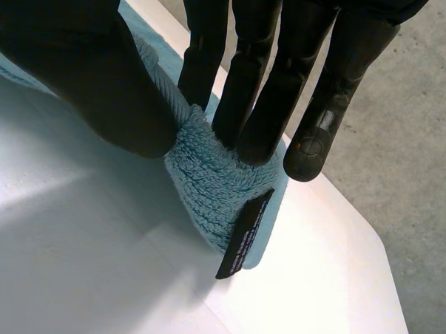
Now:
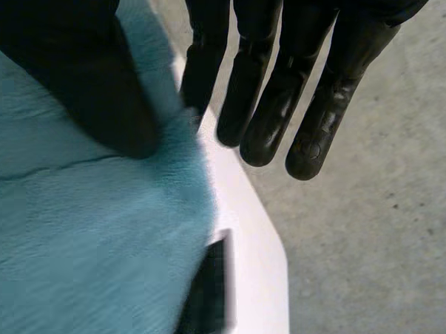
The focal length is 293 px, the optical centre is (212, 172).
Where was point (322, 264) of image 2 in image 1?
[419, 243]
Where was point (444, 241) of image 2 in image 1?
out of view
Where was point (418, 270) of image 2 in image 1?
out of view
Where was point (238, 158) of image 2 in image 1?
hidden
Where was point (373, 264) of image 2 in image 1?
out of view
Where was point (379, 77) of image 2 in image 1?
[421, 76]
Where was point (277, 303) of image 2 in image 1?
[380, 270]
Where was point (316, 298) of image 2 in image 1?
[423, 275]
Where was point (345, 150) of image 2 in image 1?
[409, 140]
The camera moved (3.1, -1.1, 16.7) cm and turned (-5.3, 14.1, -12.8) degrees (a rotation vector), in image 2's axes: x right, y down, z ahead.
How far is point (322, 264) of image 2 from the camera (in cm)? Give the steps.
Same point in image 1: (419, 243)
Lens distortion: small
With the camera's turn undone = (419, 243) rotated by (5.3, -14.1, 12.8) degrees = (308, 239)
Parallax in y = 239 - 264 = -25 px
Pixels from centre = 239 - 172 = 67 px
Depth = (focal length * move down - pixels from centre * move ahead) / parallax = (293 * (-1.1) - 67 * 16.7) / (-25) = (-322.3 - 1118.9) / (-25) = -1441.2 / (-25) = 57.6 cm
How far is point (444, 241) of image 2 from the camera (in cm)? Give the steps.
Same point in image 1: out of view, so can't triangulate
Depth by eye ~ 49.7 cm
